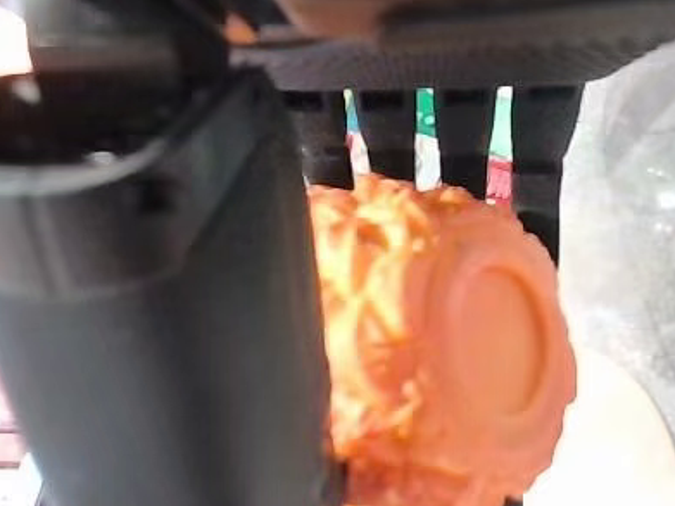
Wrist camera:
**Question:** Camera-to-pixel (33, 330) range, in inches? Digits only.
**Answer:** 1.9

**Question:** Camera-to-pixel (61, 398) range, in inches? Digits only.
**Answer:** 2.0

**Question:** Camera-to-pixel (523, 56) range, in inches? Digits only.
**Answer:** 2.8

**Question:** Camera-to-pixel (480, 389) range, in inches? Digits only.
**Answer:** 3.9

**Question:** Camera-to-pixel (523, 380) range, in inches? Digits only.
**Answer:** 4.2

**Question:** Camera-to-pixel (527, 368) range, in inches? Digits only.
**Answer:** 4.2

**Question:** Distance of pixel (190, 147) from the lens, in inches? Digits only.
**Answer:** 1.8

